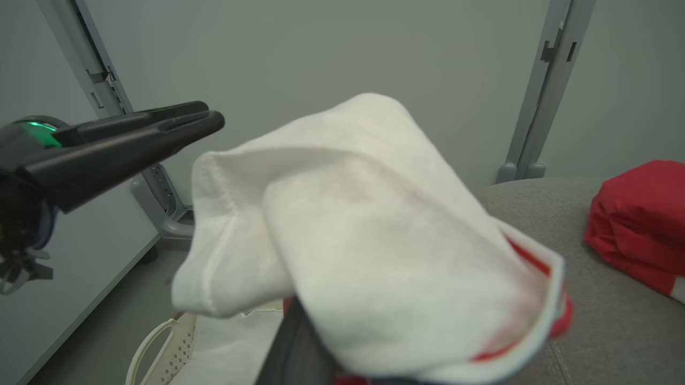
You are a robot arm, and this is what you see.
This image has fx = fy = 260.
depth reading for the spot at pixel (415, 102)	58 cm.
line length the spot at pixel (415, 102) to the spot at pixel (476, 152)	20 cm.
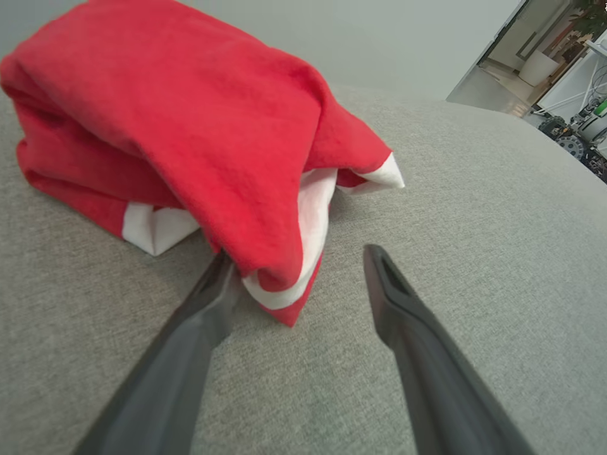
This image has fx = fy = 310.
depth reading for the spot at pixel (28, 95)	11 cm.
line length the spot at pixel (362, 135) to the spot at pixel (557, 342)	21 cm.
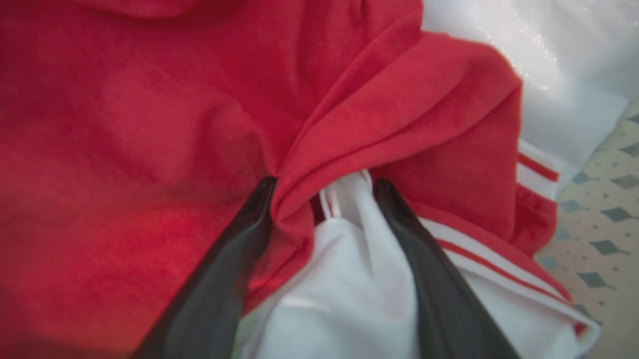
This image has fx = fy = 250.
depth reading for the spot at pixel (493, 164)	9 cm.
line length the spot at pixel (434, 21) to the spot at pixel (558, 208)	10 cm.
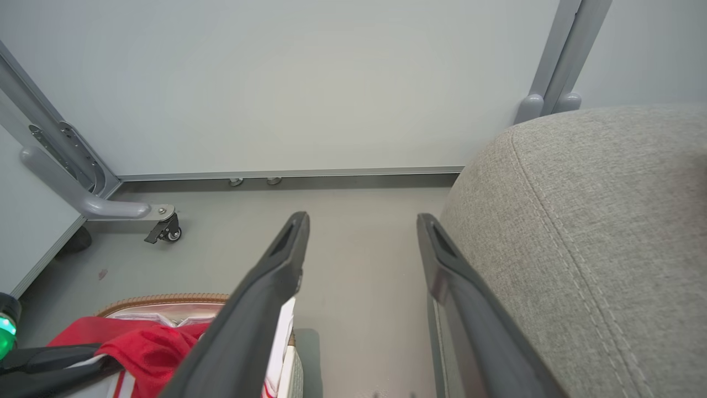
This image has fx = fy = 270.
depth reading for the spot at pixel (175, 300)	35 cm.
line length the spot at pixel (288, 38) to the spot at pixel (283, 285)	46 cm.
